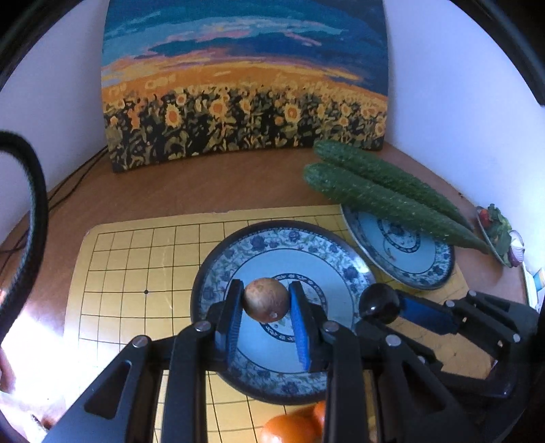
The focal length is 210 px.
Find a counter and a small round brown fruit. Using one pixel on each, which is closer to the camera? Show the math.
Counter: pixel (204, 183), depth ≈ 24.0 cm
Small round brown fruit: pixel (266, 299), depth ≈ 10.3 cm
Comparison: 10.3 < 24.0
Closer: small round brown fruit
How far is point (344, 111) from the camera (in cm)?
29.6
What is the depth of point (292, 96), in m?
0.26
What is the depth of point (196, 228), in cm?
19.3
